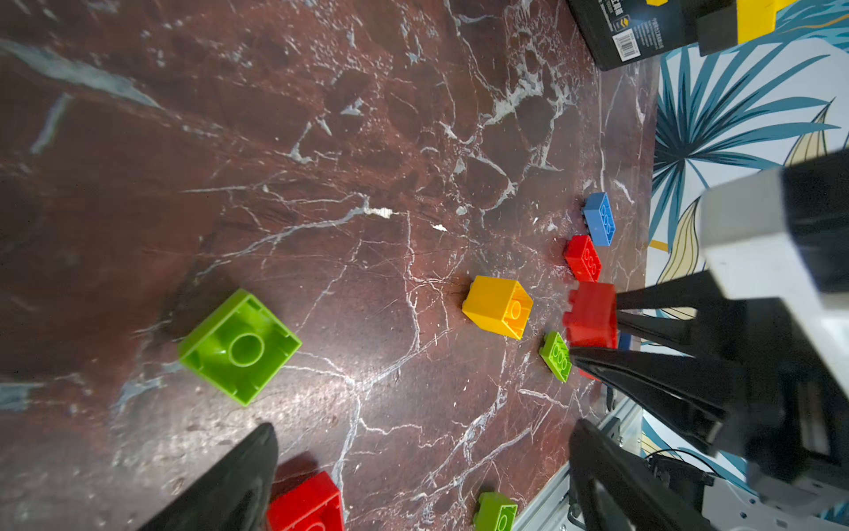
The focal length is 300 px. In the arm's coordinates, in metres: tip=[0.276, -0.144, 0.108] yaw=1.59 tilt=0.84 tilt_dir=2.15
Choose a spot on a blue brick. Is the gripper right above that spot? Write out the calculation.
Blue brick: pixel (599, 225)
Going straight down, the gripper lands at: (307, 355)
Gap right in the picture ≈ 0.377 m
Gap up in the picture ≈ 0.082 m
Picture right, in the arm's axes = (cos(yaw), sin(yaw)) = (cos(1.59), sin(1.59)) = (-0.019, 1.000)
Picture up, in the arm's axes = (-sin(yaw), cos(yaw)) = (-1.000, -0.019)
Move = gap right × picture right + gap up × picture up = 0.377 × (-0.019, 1.000) + 0.082 × (-1.000, -0.019) = (-0.089, 0.375) m
Goal = tip + move = (0.276, -0.144) + (-0.089, 0.375) = (0.187, 0.231) m
Length of the move = √((-0.089)² + 0.375²) = 0.385 m
Lined up (within 0.02 m)? 0.385 ≥ 0.02, so no
